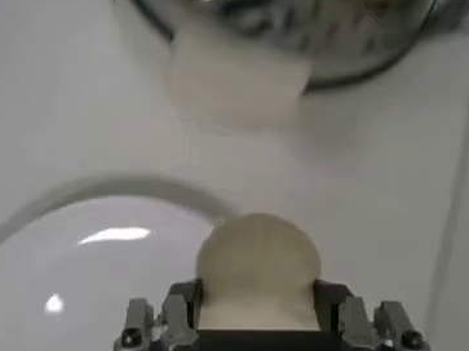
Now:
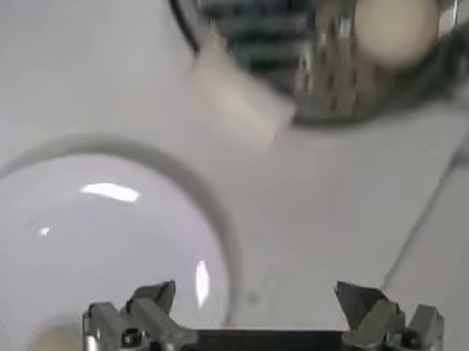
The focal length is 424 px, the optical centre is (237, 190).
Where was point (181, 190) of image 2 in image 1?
[193, 210]
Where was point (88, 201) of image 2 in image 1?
[92, 252]
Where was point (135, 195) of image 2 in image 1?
[144, 231]
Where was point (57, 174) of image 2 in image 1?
[48, 232]
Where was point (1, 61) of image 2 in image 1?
out of view
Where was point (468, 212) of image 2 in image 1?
out of view
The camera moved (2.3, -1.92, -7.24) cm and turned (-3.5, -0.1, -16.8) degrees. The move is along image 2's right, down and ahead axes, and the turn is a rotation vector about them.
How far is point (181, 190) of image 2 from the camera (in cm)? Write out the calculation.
Same point in image 1: (193, 210)
Lens distortion: small
Corrected for the turn = (193, 210) rotated by (3.5, 0.1, 16.8) degrees = (194, 171)
Shift in y = 171 - 190 = -19 px
Pixels from centre = 171 - 190 = -19 px
Depth = (focal length * move down - pixels from centre * move ahead) / shift = (424 * (-1.92) - (-19) * (-7.24)) / (-19) = (-814.08 - 137.56) / (-19) = -951.64 / (-19) = 50.1 cm
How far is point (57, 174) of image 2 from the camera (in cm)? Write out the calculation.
Same point in image 1: (48, 232)
Lens distortion: small
Corrected for the turn = (48, 232) rotated by (3.5, 0.1, 16.8) degrees = (49, 150)
Shift in y = 150 - 174 = -24 px
Pixels from centre = 150 - 190 = -40 px
Depth = (focal length * move down - pixels from centre * move ahead) / shift = (424 * (-1.92) - (-40) * (-7.24)) / (-24) = (-814.08 - 289.6) / (-24) = -1103.68 / (-24) = 46.0 cm
